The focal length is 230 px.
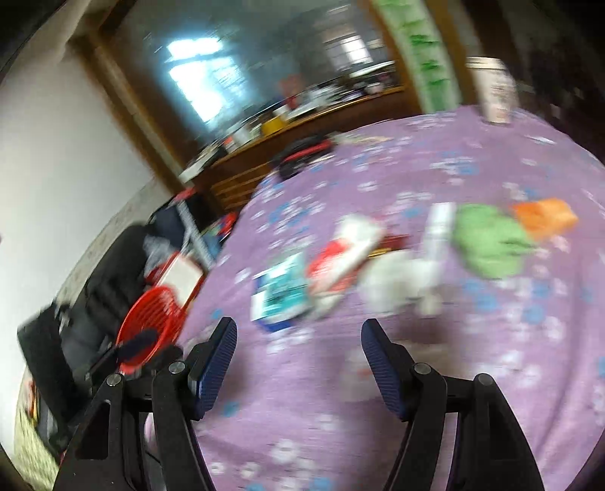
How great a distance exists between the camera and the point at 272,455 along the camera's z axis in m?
0.163

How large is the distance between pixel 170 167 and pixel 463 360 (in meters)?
1.707

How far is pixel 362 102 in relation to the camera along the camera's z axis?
26.50 inches

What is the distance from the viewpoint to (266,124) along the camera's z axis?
814 millimetres

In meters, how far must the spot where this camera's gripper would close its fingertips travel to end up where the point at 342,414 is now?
0.116

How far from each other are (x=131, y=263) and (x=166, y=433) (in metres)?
1.368

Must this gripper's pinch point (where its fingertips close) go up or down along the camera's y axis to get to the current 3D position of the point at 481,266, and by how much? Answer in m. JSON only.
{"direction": "up", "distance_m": 0.031}

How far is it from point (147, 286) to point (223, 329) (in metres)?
1.166

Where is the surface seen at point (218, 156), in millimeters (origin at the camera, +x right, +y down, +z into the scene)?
(-403, -526, 1041)

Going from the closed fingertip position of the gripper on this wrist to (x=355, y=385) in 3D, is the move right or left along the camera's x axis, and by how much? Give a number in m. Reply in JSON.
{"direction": "right", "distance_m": 0.051}

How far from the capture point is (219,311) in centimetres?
34.9

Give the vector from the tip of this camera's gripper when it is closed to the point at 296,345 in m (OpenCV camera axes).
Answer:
(-0.003, 0.058, 0.117)

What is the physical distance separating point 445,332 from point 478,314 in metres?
0.040

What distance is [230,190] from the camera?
1.169 m

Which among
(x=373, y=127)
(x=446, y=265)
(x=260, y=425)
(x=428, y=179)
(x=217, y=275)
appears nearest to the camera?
(x=260, y=425)

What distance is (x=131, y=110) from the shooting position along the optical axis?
3.238ft

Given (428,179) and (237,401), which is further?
(428,179)

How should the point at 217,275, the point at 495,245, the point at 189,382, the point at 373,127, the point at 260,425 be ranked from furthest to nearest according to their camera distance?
the point at 373,127, the point at 217,275, the point at 260,425, the point at 495,245, the point at 189,382

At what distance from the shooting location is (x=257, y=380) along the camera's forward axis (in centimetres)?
23.6

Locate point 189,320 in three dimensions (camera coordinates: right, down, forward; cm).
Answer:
(-19.3, 10.5, 37.1)

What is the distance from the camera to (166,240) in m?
1.142

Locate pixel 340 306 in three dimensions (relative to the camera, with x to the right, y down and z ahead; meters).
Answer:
(0.047, 0.052, 0.256)

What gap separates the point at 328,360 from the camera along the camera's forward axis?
218 millimetres

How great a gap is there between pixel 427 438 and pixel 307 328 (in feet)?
0.719

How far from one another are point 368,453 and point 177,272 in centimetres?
101.4

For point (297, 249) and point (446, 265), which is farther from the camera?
point (297, 249)
